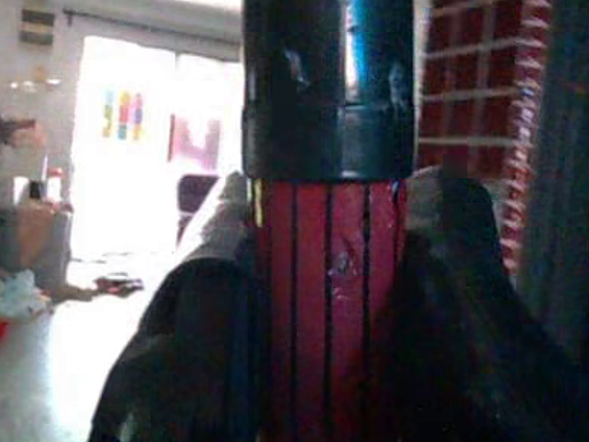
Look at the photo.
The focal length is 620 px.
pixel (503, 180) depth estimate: 63.4 centimetres
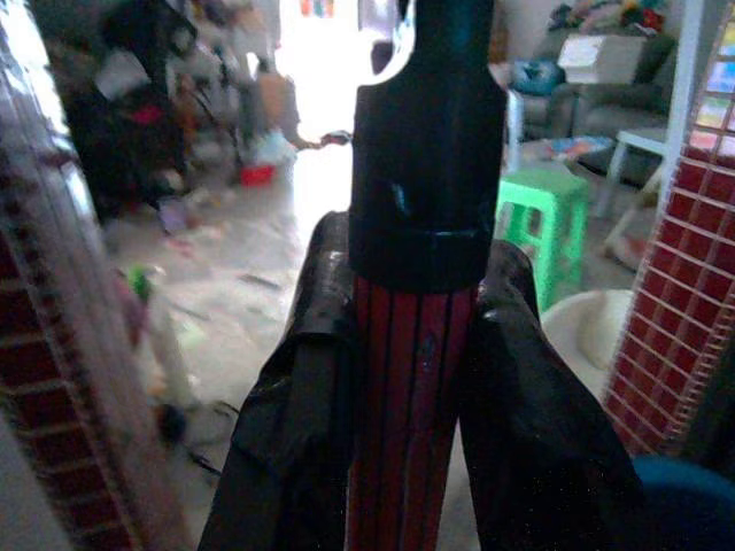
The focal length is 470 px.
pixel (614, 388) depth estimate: 99.5 centimetres
